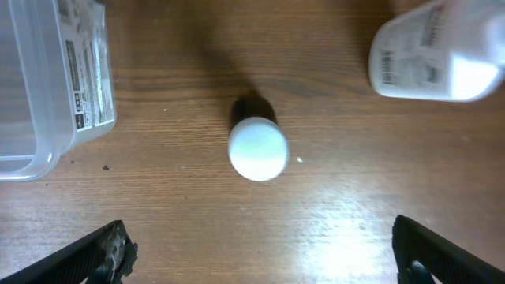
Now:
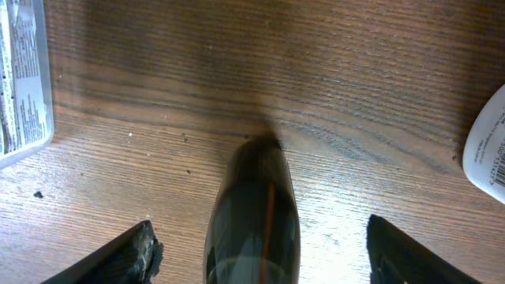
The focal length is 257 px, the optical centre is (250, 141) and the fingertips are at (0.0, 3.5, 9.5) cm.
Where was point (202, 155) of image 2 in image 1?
[213, 114]
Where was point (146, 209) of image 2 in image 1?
[181, 162]
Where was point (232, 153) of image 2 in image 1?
[232, 109]
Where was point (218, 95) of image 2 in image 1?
[217, 72]
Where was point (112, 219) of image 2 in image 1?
[158, 176]
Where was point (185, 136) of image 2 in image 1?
[200, 104]
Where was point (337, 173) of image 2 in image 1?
[301, 109]
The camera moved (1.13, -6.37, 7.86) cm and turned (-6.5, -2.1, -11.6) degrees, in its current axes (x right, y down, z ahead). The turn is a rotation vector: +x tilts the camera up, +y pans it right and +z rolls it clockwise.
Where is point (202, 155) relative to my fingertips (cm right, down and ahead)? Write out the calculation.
Same point in image 1: (213, 114)
Lens distortion: small
With the camera's turn undone = (213, 114) rotated by (6.5, 2.1, 11.6) degrees = (231, 78)
Shift in y = 78 - 155 = -77 px
Pixels from centre = 78 - 141 = -63 px
Depth = (focal length * move down - pixels from centre * move ahead) / shift = (257 * (-6.37) - (-63) * 7.86) / (-77) = (-1637.09 - (-495.18)) / (-77) = -1141.91 / (-77) = 14.8 cm
Right of the camera = (x - centre x) * depth / focal length = (202 - 250) * 14.8 / 257 = -2.8 cm
Down from the camera = (y - centre y) * depth / focal length = (155 - 141) * 14.8 / 257 = 0.8 cm
From the fingertips = (right, down, depth) - fingertips = (-2.8, 0.8, 14.8) - (0.0, 3.5, 9.5) = (-2.8, -2.7, 5.3) cm
Is that point where the fingertips would close? no
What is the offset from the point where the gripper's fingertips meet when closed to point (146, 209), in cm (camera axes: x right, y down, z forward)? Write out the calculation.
Same point in image 1: (181, 162)
Lens distortion: small
With the camera's turn undone = (181, 162) rotated by (6.5, 2.1, 11.6) degrees = (191, 120)
Shift in y = 120 - 209 = -89 px
Pixels from centre = 120 - 141 = -21 px
Depth = (focal length * move down - pixels from centre * move ahead) / shift = (257 * (-6.37) - (-21) * 7.86) / (-89) = (-1637.09 - (-165.06)) / (-89) = -1472.03 / (-89) = 16.5 cm
Right of the camera = (x - centre x) * depth / focal length = (146 - 250) * 16.5 / 257 = -6.7 cm
Down from the camera = (y - centre y) * depth / focal length = (209 - 141) * 16.5 / 257 = 4.4 cm
From the fingertips = (right, down, depth) - fingertips = (-6.7, 4.4, 16.5) - (0.0, 3.5, 9.5) = (-6.7, 0.9, 7.0) cm
Is that point where the fingertips would close? no
